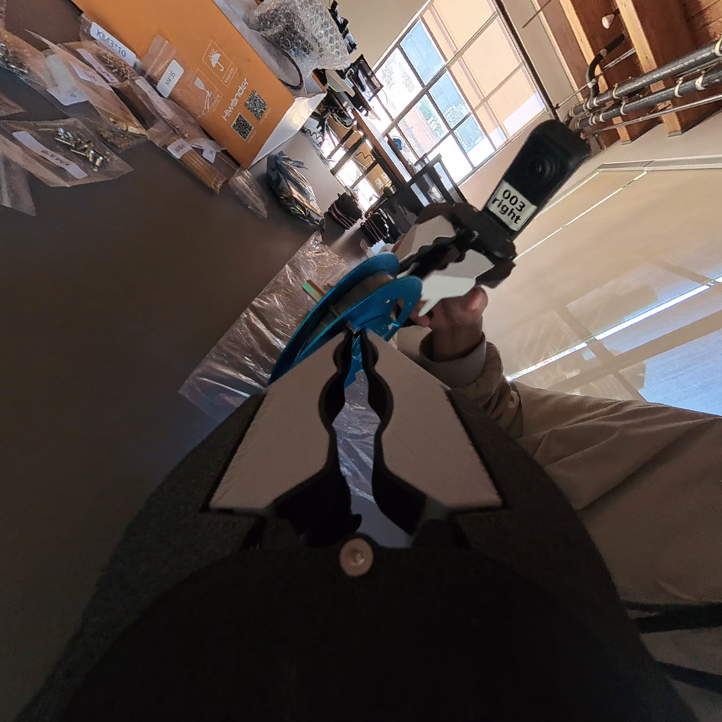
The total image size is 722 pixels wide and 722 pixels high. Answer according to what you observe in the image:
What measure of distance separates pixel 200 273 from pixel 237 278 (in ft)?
0.099

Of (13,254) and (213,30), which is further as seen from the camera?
(213,30)

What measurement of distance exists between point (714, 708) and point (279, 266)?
0.466 m

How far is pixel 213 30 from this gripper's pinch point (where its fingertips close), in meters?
0.314

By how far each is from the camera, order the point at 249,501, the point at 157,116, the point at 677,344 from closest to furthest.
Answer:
the point at 249,501, the point at 157,116, the point at 677,344

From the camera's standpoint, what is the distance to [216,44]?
0.264 meters

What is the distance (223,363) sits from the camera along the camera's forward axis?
7.35 inches

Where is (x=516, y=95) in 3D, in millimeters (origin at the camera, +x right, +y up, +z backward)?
(2479, 4229, -4829)

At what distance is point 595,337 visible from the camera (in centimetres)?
227.1

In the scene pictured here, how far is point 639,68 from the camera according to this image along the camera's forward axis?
3.623 meters

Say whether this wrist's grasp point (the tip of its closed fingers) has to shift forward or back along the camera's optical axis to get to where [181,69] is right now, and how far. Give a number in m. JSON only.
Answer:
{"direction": "forward", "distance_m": 0.121}

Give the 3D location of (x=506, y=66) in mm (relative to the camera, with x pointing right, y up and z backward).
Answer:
(2248, 4551, -4685)

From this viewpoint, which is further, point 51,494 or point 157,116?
point 157,116

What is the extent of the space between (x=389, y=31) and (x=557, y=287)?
4.873 meters

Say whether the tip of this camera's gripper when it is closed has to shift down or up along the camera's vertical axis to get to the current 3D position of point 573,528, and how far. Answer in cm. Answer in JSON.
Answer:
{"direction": "down", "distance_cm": 4.8}

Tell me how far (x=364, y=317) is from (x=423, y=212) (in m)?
0.153

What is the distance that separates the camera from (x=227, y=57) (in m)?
0.269

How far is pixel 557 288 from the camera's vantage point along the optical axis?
118.59 inches

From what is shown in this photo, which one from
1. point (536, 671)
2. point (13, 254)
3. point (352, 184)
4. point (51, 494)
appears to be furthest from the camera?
point (352, 184)

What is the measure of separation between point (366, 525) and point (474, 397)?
0.250m

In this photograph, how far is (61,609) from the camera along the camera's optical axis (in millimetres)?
95

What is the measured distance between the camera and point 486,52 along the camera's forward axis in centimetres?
464.9

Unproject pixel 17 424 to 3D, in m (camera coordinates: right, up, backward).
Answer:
(-0.122, -0.023, -0.108)

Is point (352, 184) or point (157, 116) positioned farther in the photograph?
point (352, 184)

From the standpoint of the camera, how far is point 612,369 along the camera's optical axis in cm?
203.7

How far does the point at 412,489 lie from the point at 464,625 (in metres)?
0.025

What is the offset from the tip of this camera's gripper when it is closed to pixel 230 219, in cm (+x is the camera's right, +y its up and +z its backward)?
(-11.6, 11.1, -11.6)
